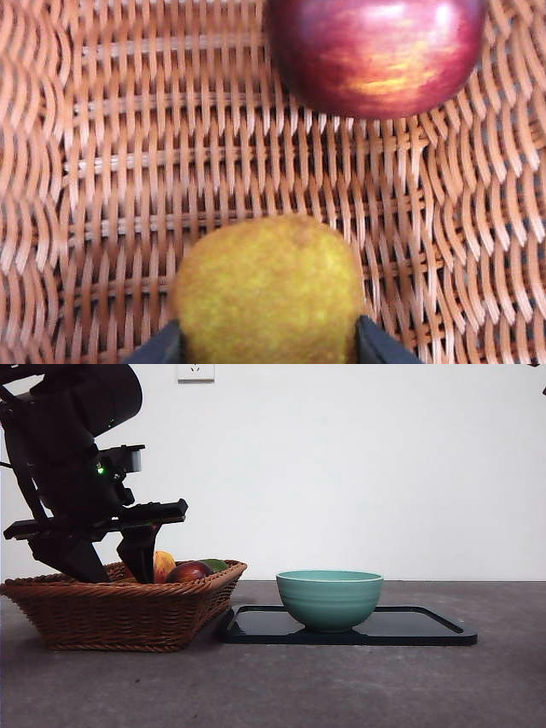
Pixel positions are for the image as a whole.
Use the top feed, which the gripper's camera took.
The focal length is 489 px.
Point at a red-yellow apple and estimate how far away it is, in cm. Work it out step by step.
Pixel: (378, 29)
Edges: (269, 37), (482, 37)
Span in pixels = 482 - 269 = 213 px
True span ~ 6.4 cm
Distance from the camera = focal length * true span / span in pixels = 489 * 6.4 / 213 = 14.7 cm
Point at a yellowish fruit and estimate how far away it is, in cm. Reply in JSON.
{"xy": [270, 332], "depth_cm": 10.8}
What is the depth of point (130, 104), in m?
0.18
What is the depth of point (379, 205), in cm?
17.9
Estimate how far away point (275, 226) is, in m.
0.12
